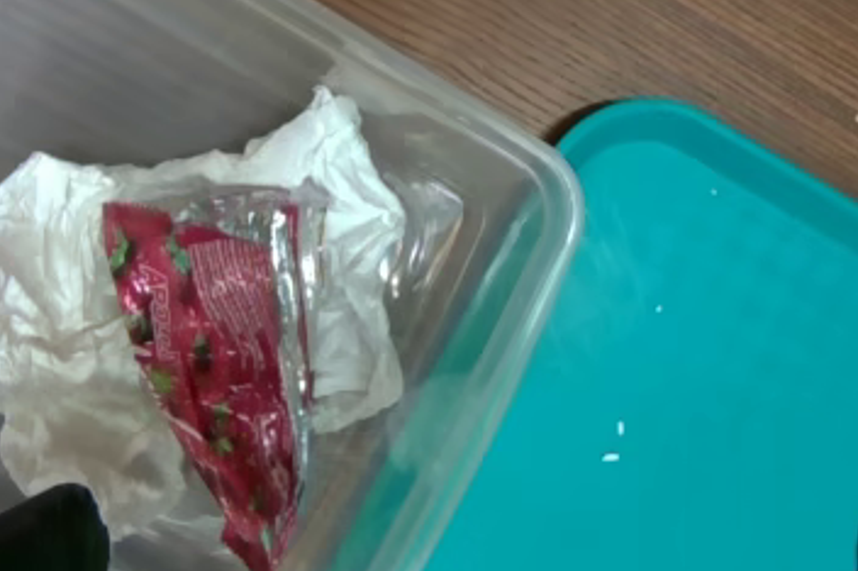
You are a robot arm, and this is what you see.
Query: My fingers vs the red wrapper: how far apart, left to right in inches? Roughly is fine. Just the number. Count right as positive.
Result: -3
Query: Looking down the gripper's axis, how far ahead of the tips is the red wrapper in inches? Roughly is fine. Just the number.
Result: 5
